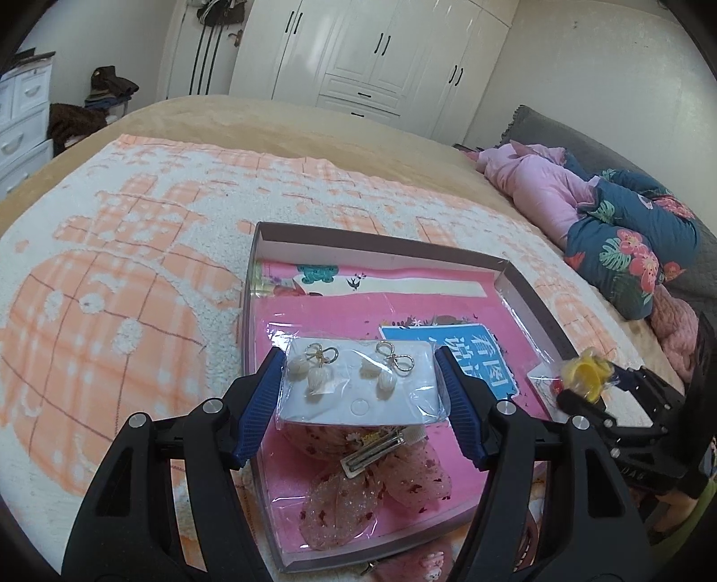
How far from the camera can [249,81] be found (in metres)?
1.744

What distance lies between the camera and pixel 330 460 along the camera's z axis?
111 mm

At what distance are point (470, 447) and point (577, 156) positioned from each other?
1.892 metres

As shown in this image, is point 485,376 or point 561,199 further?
point 561,199

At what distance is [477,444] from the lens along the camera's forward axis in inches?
2.36

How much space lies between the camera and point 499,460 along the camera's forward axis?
0.050 meters

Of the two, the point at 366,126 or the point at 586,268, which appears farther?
the point at 366,126

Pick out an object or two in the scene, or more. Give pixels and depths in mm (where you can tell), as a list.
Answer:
- orange-and-white fluffy blanket (112, 291)
- shallow box tray (533, 296): 282 mm
- metal clip (374, 453): 112 mm

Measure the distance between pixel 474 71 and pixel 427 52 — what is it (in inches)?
21.76

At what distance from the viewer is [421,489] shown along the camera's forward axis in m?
0.106

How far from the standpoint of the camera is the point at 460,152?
1.604 meters

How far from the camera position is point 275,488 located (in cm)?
10.7

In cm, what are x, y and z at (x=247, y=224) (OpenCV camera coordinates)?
(-11.3, -6.2, 26.1)

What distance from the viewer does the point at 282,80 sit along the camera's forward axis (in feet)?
5.975

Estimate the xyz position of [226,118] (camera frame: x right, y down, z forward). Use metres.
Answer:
(-0.391, -0.494, 0.640)

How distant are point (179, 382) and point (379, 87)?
2.673 meters

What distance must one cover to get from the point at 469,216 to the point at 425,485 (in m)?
0.511

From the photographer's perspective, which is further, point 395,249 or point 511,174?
point 511,174
